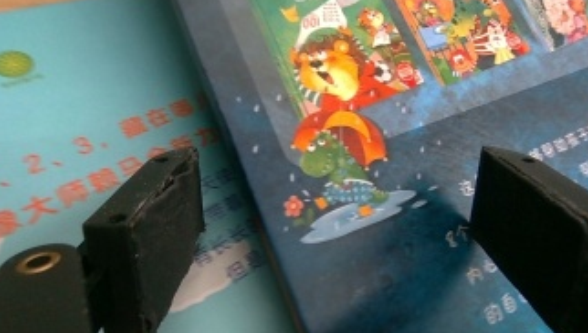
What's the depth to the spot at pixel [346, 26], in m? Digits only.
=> 0.105
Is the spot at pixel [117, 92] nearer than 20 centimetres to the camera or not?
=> Yep.
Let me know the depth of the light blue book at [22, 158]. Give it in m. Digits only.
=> 0.101
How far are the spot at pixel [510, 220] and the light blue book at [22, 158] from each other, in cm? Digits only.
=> 11.6
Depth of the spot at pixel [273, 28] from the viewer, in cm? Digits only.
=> 10.3
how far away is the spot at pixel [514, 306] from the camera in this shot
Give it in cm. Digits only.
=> 9.3
